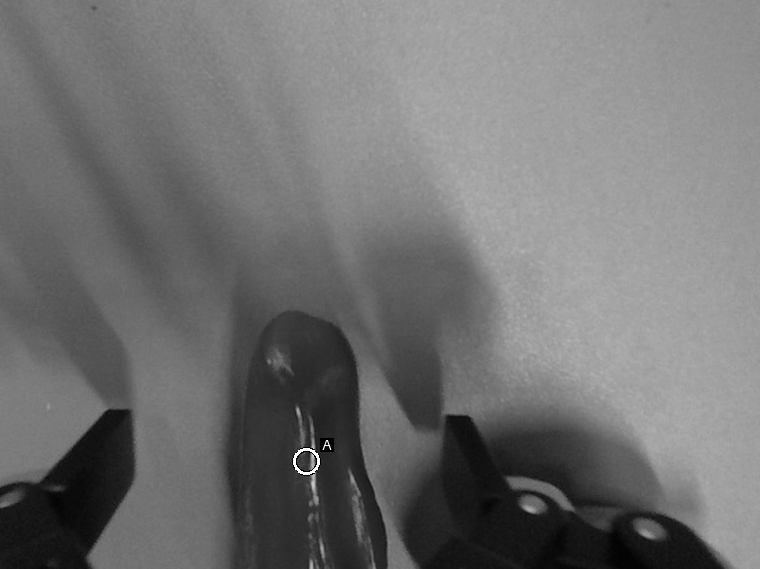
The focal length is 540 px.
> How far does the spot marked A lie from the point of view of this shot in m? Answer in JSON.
{"estimate_m": 0.13}
